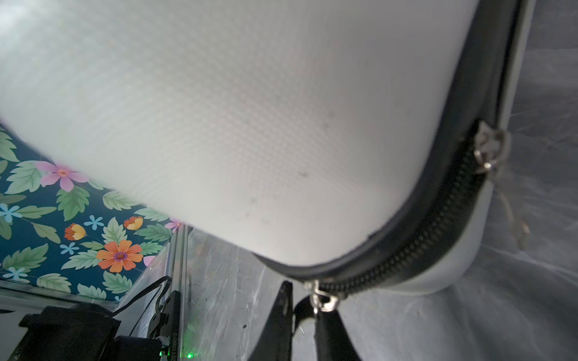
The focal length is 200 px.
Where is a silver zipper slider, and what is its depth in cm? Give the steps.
Location: (322, 306)
Opposite edges: (317, 280), (329, 311)
Apparent span = sqrt((329 - 317)^2 + (311 - 280)^2) = 33 px
Real span ≈ 1.1 cm
Depth = focal length * real span / apparent span = 200 * 1.1 / 33 = 6.7 cm
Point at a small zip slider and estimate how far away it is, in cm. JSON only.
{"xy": [492, 157], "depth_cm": 6.2}
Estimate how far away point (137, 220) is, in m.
0.50
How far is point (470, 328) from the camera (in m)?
0.12
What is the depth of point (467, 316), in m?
0.12
